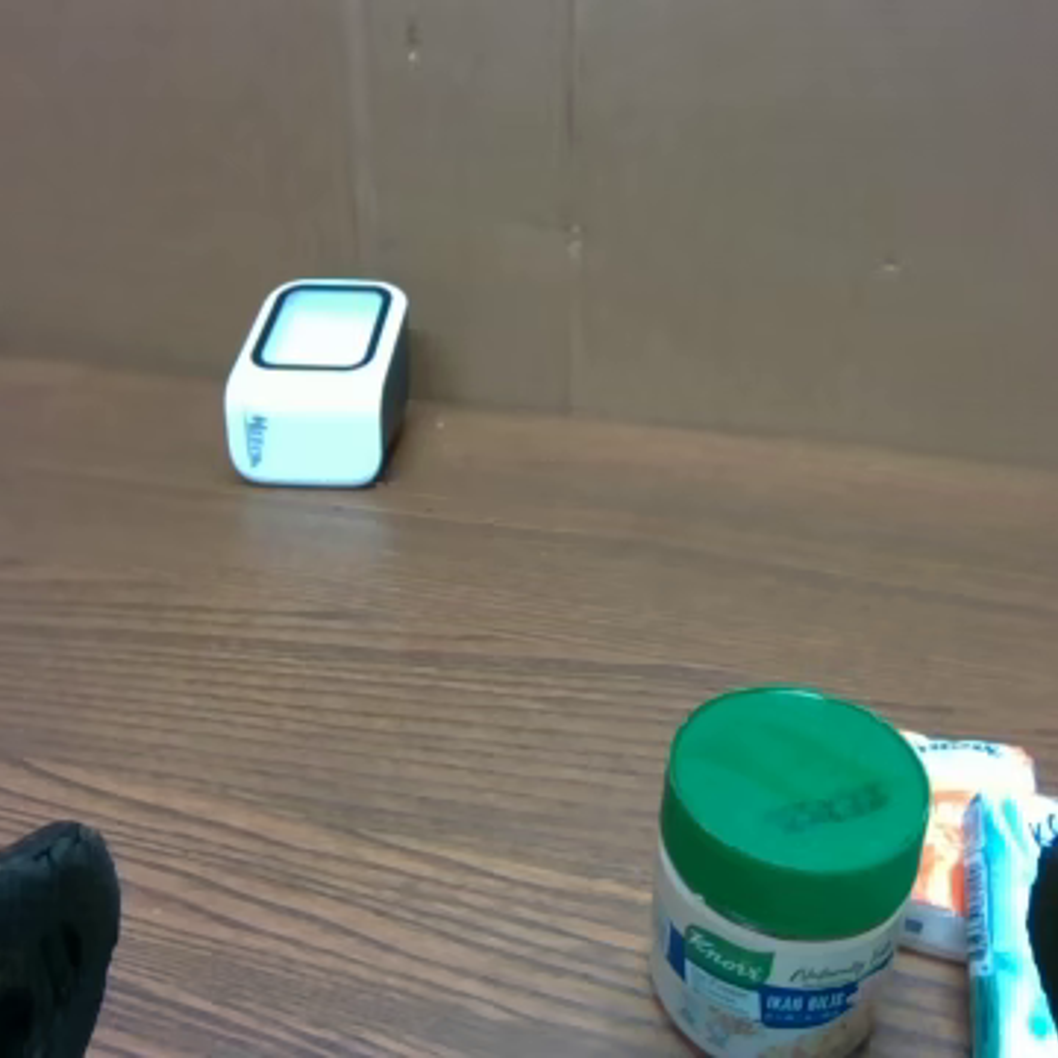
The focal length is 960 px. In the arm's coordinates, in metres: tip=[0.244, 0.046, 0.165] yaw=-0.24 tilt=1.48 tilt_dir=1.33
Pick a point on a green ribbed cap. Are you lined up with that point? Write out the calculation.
Green ribbed cap: at (794, 806)
Going straight down, the gripper lands: below the picture
Offset right in the picture ≈ 0.053 m
Offset up in the picture ≈ 0.099 m
Picture right, in the arm's axes = (cos(yaw), sin(yaw)) = (cos(-0.24), sin(-0.24)) = (0.971, -0.238)
Picture up, in the arm's axes = (-sin(yaw), cos(yaw)) = (0.238, 0.971)
Move = offset right * picture right + offset up * picture up = 0.053 * (0.971, -0.238) + 0.099 * (0.238, 0.971) = (0.075, 0.084) m
Goal = tip + move = (0.244, 0.046) + (0.075, 0.084) = (0.319, 0.130) m
Length of the move = sqrt(0.075^2 + 0.084^2) = 0.113 m
Lined up (within 0.02 m)? 0.113 >= 0.02, so no
